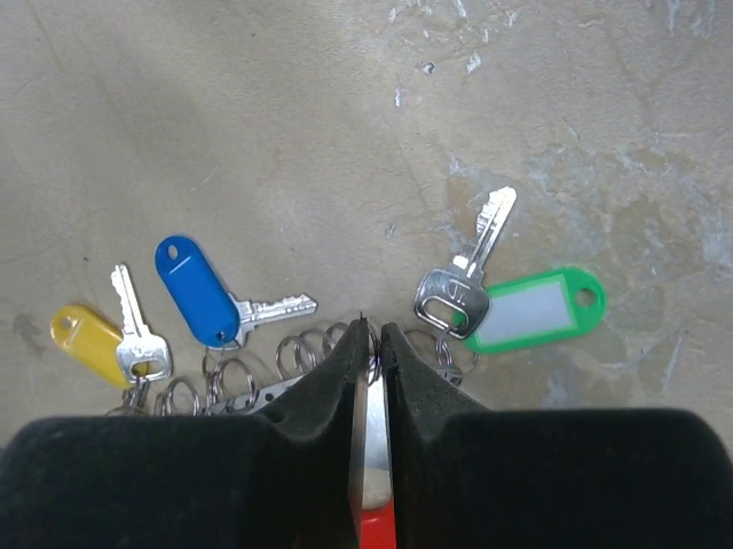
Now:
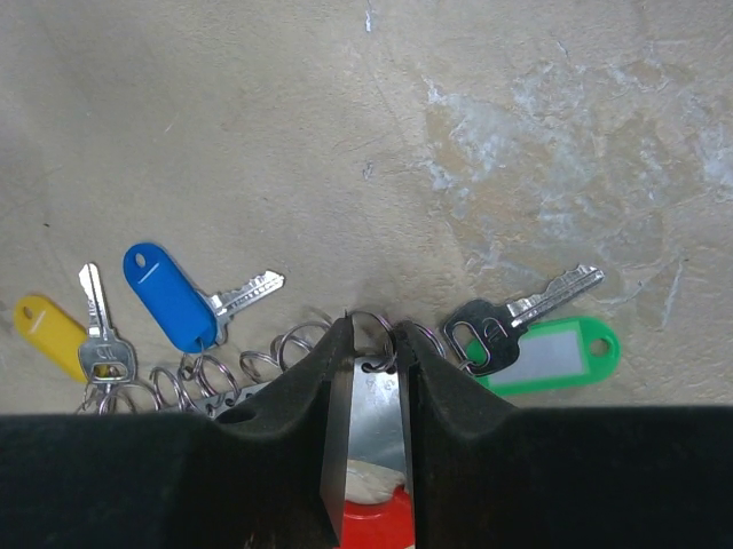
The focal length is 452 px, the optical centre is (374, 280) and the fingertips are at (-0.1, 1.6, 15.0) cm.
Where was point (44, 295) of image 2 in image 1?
[82, 305]
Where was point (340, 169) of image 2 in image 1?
[364, 228]
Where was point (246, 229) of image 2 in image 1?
[272, 276]
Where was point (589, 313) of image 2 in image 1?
[592, 377]
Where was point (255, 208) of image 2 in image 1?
[283, 257]
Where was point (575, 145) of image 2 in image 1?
[584, 220]
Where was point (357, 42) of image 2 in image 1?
[387, 115]
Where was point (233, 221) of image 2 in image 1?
[260, 267]
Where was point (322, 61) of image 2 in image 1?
[353, 129]
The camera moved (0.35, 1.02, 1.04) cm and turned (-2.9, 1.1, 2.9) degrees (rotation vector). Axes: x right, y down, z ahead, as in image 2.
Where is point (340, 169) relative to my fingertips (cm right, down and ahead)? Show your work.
Same point in image 1: (364, 228)
Lens distortion: small
With the camera's turn undone = (364, 228) rotated by (2.9, -1.1, -2.9) degrees = (352, 205)
Parallax in y = 205 − 169 = 36 px
Pixels from centre = 205 − 280 = -75 px
Depth = (focal length × move down − pixels from centre × move ahead) / parallax = (452 × 1.02 − (-75) × 1.04) / 36 = (461.04 − (-78)) / 36 = 539.04 / 36 = 15.0 cm
Right of the camera = (x − centre x) × depth / focal length = (340 − 374) × 15.0 / 452 = -1.1 cm
Down from the camera = (y − centre y) × depth / focal length = (169 − 280) × 15.0 / 452 = -3.7 cm
Offset = (right, down, depth) − fingertips = (-1.1, -3.7, 15.0) − (-0.1, 1.6, 15.0) = (-1.0, -5.3, 0.0) cm
Between the fingers? no
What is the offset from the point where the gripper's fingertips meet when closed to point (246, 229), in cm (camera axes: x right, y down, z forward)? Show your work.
Same point in image 1: (272, 276)
Lens distortion: small
With the camera's turn undone = (272, 276) rotated by (2.9, -1.1, -2.9) degrees = (262, 258)
Parallax in y = 258 − 229 = 29 px
Pixels from centre = 258 − 280 = -22 px
Depth = (focal length × move down − pixels from centre × move ahead) / parallax = (452 × 1.02 − (-22) × 1.04) / 29 = (461.04 − (-22.88)) / 29 = 483.92 / 29 = 16.7 cm
Right of the camera = (x − centre x) × depth / focal length = (246 − 374) × 16.7 / 452 = -4.7 cm
Down from the camera = (y − centre y) × depth / focal length = (229 − 280) × 16.7 / 452 = -1.9 cm
Offset = (right, down, depth) − fingertips = (-4.7, -1.9, 16.7) − (-0.1, 1.6, 15.0) = (-4.6, -3.5, 1.7) cm
Between the fingers? no
